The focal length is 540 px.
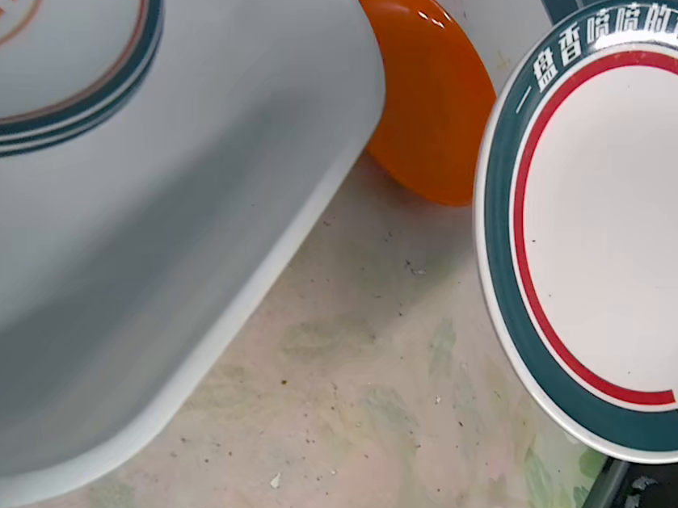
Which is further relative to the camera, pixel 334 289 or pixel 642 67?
pixel 334 289

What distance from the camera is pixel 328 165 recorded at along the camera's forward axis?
24.8 centimetres

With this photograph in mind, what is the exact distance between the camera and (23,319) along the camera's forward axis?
0.241 metres

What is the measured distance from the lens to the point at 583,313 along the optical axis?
20.4 cm

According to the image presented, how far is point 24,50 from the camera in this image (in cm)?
24.9

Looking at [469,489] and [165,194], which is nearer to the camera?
[165,194]

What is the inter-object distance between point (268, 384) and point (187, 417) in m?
0.040

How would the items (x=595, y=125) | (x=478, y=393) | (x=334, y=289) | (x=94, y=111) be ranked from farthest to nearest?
(x=478, y=393) > (x=334, y=289) > (x=94, y=111) > (x=595, y=125)

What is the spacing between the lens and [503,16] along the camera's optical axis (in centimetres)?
49.7

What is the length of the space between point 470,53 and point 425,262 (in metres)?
0.162

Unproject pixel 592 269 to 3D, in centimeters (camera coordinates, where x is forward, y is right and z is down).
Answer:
(20.7, 10.4, 0.6)

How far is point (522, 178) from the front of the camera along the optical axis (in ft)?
0.651

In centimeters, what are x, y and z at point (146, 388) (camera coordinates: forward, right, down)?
(19.8, -6.0, 4.3)

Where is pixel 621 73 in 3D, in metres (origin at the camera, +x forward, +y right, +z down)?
(0.205, 0.113, -0.068)

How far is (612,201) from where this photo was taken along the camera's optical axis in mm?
211

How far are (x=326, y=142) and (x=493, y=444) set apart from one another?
0.217m

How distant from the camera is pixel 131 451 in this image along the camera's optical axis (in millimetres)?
178

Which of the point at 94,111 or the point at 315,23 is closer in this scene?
the point at 94,111

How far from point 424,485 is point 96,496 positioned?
0.544ft

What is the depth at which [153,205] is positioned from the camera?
27.7cm

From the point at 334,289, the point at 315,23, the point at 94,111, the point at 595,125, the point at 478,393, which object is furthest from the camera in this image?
the point at 478,393

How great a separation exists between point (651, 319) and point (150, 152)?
0.238 meters

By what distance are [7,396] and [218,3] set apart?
19.6 cm
